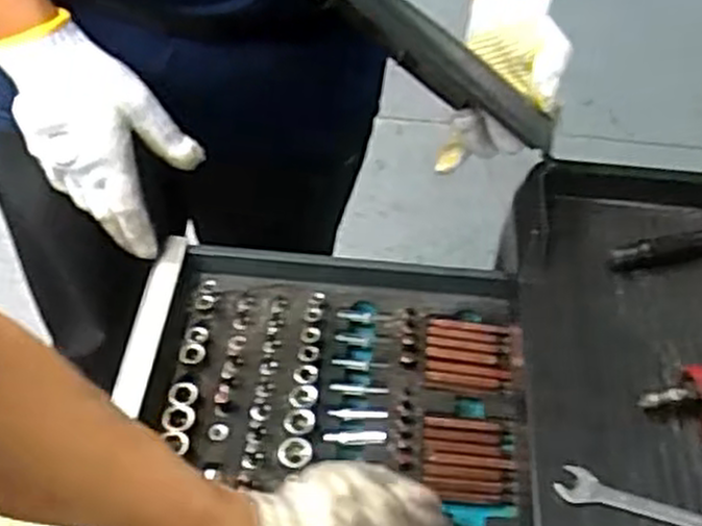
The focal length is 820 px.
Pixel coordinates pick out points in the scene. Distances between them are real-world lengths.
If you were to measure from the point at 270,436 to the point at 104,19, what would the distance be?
1.181 ft

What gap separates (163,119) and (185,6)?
0.098 m

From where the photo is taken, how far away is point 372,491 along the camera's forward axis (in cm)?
49.3

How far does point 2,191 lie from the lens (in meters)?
0.873

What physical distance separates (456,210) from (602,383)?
1367mm

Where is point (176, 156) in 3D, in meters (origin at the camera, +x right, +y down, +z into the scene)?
(-0.147, -0.090, 0.707)

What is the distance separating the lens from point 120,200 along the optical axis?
0.696 metres

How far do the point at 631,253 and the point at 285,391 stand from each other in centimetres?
30.9

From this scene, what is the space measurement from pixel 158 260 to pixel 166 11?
217 millimetres

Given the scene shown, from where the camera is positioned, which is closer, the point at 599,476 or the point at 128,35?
the point at 599,476

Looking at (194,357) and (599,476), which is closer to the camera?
(599,476)

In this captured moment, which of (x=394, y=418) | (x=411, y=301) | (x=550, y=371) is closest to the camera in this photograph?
(x=550, y=371)

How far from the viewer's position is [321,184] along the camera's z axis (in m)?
0.998

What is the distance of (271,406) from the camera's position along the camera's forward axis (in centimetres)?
68.7

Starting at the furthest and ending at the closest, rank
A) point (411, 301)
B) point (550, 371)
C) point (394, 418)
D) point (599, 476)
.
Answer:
point (411, 301) → point (394, 418) → point (550, 371) → point (599, 476)

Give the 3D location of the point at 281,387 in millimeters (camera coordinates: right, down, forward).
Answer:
(-58, 104, 696)

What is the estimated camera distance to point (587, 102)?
215.8 cm

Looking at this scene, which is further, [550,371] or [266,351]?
[266,351]

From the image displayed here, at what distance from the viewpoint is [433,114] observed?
6.893ft

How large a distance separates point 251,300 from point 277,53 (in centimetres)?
21.9

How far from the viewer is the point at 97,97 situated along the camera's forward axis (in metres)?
0.651

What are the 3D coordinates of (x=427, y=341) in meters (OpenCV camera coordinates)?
(0.068, 0.069, 0.726)

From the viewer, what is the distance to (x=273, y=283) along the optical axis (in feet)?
2.518
